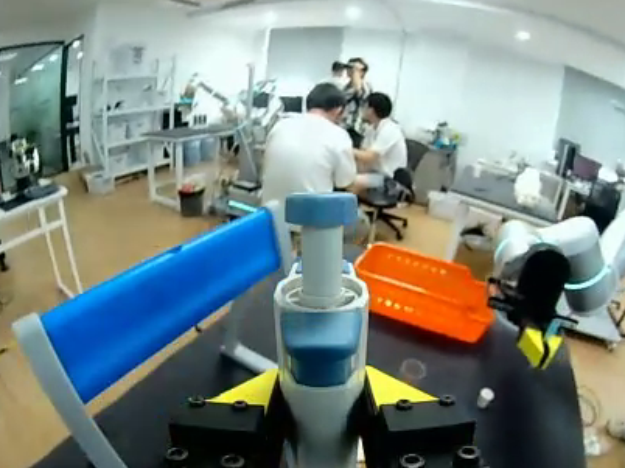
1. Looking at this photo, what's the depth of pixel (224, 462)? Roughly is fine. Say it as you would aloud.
six centimetres
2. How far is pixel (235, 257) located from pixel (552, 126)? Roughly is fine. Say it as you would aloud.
five hundred thirty-nine centimetres
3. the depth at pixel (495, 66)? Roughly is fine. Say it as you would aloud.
three hundred ninety-three centimetres
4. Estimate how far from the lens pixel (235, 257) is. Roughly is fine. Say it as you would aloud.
thirty-two centimetres
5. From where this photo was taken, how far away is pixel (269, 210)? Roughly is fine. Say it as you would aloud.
thirty-six centimetres
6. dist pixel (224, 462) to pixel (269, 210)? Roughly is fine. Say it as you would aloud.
thirty-one centimetres
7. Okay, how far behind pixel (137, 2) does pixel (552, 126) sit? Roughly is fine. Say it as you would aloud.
fifty-eight centimetres
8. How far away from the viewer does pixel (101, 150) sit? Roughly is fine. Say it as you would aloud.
three hundred sixty-six centimetres
